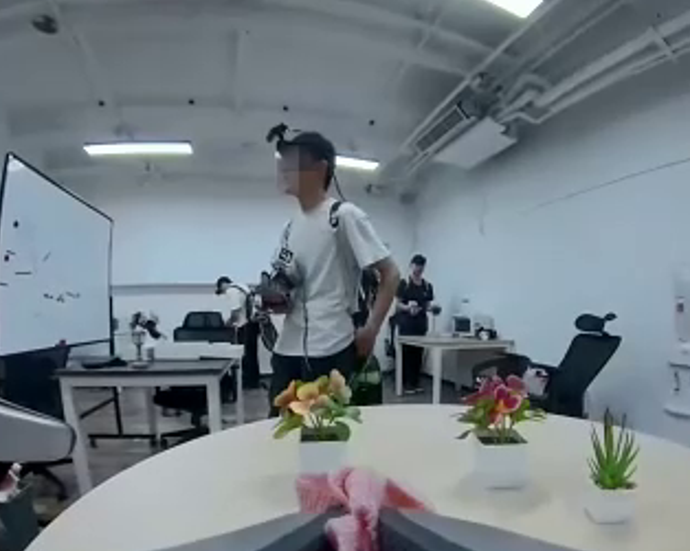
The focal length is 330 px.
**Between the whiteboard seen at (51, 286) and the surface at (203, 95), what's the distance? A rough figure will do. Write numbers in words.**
Three hundred eleven centimetres

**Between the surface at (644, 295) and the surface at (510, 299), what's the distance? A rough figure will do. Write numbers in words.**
One hundred fifty-five centimetres

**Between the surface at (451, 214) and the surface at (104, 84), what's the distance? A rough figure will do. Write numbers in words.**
Four hundred eighty-three centimetres

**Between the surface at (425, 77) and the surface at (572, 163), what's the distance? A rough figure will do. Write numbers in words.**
One hundred eighty-one centimetres

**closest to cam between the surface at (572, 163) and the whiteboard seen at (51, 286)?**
The whiteboard seen at (51, 286)

